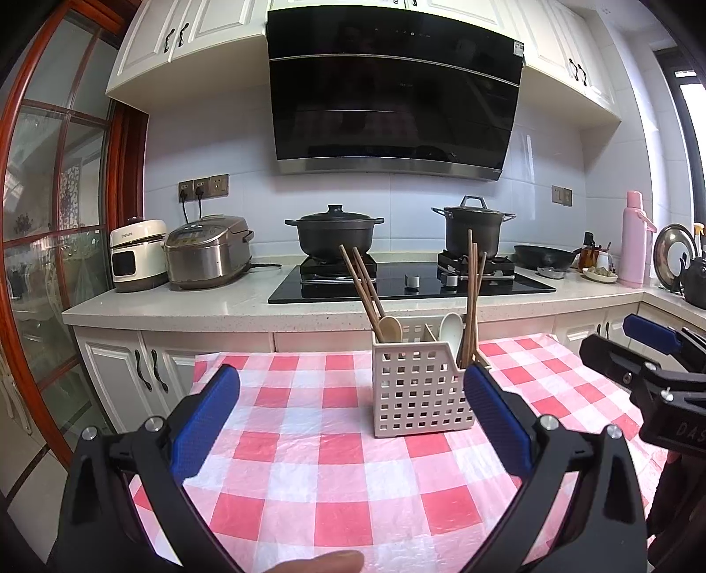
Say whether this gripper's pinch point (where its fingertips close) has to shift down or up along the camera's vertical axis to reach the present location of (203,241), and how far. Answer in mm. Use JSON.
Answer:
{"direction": "up", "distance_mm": 174}

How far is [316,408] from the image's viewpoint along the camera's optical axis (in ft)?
1.278

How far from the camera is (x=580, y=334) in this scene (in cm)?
63.3

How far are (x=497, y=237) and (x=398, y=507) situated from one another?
2.660 feet

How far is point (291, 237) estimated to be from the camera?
108.1 centimetres

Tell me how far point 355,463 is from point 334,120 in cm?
94.8

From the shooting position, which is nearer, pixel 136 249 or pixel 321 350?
pixel 321 350

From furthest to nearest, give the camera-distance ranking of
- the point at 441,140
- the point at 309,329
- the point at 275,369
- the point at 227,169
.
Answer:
the point at 227,169
the point at 441,140
the point at 309,329
the point at 275,369

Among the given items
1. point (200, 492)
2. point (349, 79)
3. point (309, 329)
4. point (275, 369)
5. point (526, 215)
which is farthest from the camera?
point (526, 215)

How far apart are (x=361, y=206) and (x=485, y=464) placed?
98.8 centimetres

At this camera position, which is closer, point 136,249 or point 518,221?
point 136,249

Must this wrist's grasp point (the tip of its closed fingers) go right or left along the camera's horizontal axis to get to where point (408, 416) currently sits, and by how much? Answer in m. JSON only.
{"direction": "right", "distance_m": 0.072}

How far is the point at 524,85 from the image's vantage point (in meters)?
0.870

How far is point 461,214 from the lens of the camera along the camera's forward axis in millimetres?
768

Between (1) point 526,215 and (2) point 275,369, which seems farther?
(1) point 526,215

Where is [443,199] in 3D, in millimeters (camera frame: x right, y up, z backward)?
(387, 387, -1069)

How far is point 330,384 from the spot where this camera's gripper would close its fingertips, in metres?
0.354

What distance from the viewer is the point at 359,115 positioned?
793 millimetres

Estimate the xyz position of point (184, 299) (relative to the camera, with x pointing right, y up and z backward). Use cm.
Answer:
(-45.8, -2.7, -64.3)

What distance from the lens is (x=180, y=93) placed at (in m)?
0.784

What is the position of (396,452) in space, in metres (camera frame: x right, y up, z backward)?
(0.055, -0.204, -0.298)

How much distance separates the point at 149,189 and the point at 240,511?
1354 mm

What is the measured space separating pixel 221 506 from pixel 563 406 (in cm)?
50.9

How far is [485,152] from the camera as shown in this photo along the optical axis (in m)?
0.884

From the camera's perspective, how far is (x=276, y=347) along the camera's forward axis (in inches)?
22.42

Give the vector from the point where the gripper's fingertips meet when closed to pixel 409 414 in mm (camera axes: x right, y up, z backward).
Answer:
(73, -124, -186)

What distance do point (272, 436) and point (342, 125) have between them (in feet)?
3.003
